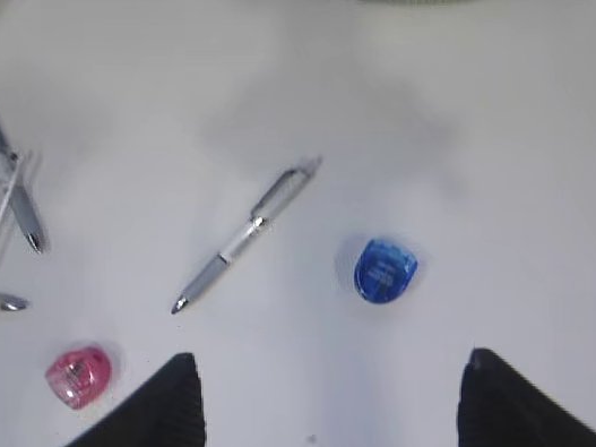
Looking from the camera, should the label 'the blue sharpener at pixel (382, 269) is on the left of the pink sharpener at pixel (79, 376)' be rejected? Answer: yes
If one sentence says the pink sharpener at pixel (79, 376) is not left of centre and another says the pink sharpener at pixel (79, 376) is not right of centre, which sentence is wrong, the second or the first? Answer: the first
